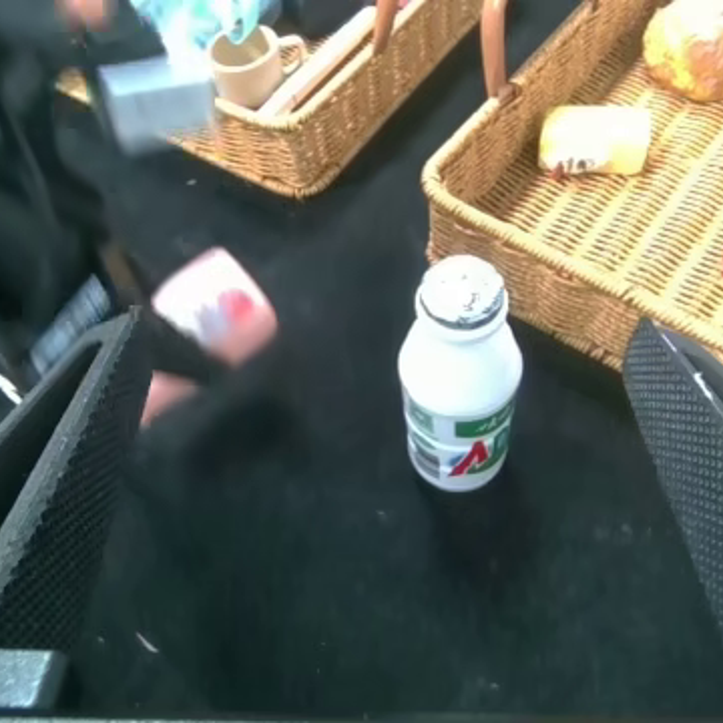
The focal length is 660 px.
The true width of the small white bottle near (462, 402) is 50 mm.
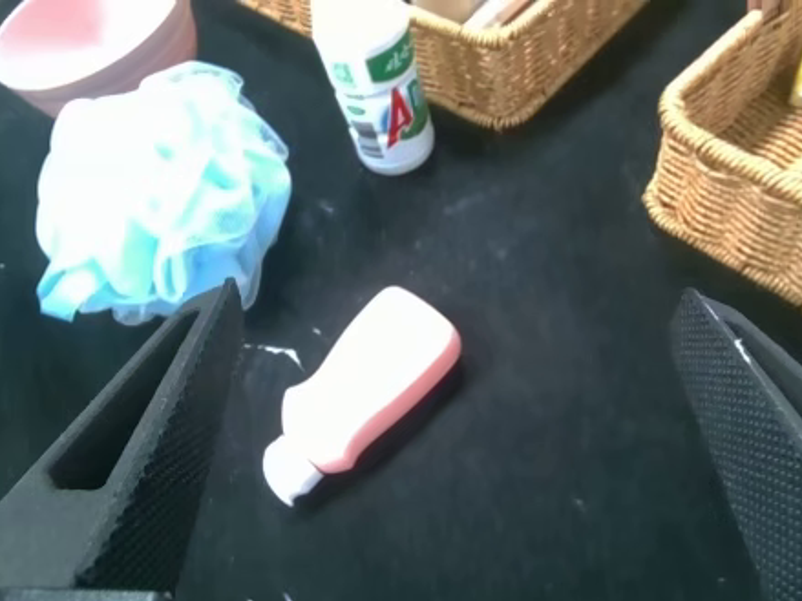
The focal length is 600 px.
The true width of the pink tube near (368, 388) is 44 mm.
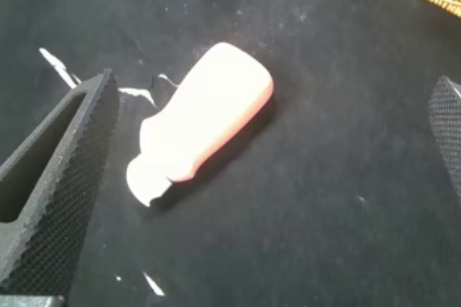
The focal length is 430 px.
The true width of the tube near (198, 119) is 46 mm.
